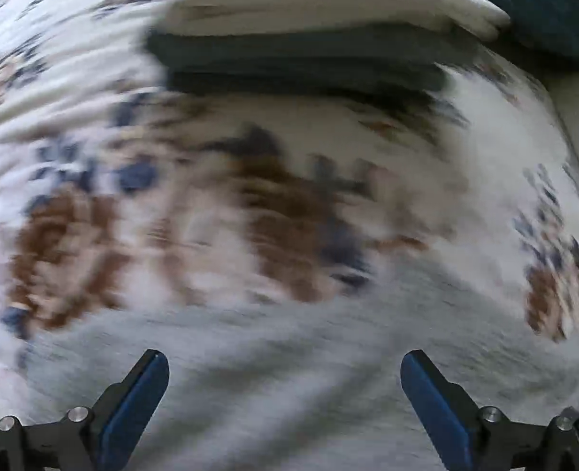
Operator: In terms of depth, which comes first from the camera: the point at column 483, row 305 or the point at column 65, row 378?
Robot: the point at column 65, row 378
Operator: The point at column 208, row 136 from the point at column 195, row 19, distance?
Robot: 112 mm
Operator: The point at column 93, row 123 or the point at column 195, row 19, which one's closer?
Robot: the point at column 195, row 19
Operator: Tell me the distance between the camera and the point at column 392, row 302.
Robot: 235 mm
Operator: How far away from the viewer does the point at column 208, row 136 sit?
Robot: 243 mm
